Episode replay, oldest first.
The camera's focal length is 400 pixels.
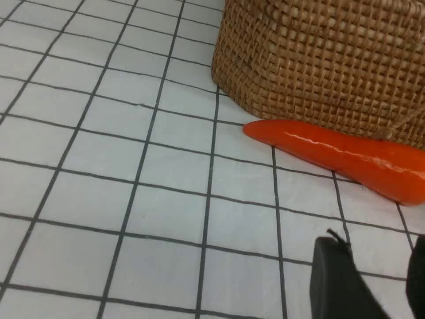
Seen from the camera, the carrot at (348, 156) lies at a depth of 11.6 inches.
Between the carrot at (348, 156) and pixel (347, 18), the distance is 3.8 inches.
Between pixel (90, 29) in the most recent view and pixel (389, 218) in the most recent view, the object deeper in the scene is pixel (90, 29) in the most recent view.
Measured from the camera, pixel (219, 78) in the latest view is 14.1 inches away.
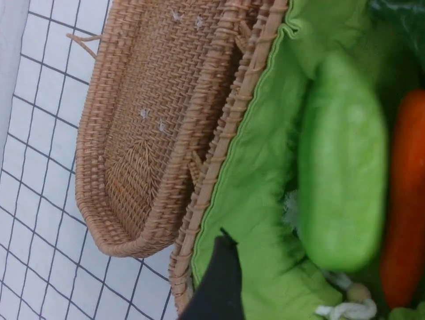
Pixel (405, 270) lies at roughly 9.0 inches from the camera.
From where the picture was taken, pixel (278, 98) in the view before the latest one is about 12.5 inches away.
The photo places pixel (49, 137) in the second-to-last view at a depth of 11.1 inches.
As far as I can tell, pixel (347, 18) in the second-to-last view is 10.7 inches from the camera.
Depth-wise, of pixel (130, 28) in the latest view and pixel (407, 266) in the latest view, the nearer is pixel (407, 266) in the latest view.
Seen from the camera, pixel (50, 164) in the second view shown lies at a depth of 17.9 inches.
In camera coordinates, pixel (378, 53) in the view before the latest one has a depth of 11.2 inches.
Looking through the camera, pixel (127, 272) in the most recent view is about 15.9 inches away.
